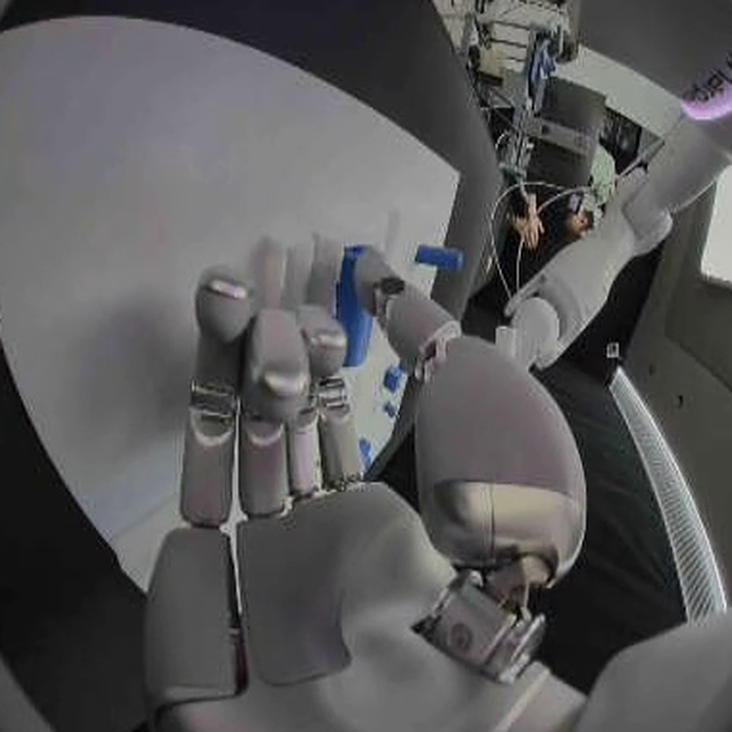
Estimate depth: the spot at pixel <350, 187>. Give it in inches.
Looks like 5.7 in.
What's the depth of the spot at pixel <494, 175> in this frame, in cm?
The depth is 45.5 cm.
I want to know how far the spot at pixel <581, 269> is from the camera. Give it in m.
About 0.327 m from the camera.
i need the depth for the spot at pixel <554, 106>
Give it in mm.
Estimated at 779 mm.
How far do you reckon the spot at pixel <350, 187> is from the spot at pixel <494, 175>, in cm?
Roughly 48.7 cm in a straight line.
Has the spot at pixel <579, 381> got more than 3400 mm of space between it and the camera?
No.
